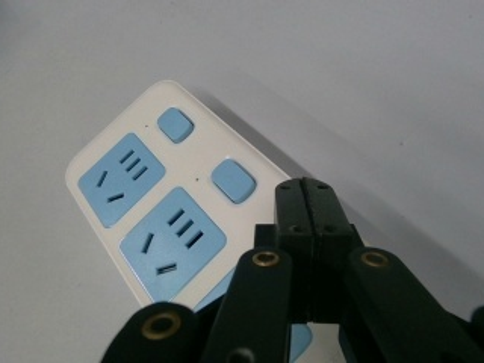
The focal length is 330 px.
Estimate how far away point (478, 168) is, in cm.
12.7
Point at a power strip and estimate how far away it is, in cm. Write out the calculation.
Location: (173, 182)
Endpoints: (116, 264), (229, 128)
Apparent size = sqrt((229 - 116)^2 + (264 - 128)^2) = 177 px
Real size ≈ 6.9 cm
Depth = focal length * real size / apparent size = 330 * 6.9 / 177 = 12.9 cm
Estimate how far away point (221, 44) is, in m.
0.20
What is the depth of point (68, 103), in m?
0.22
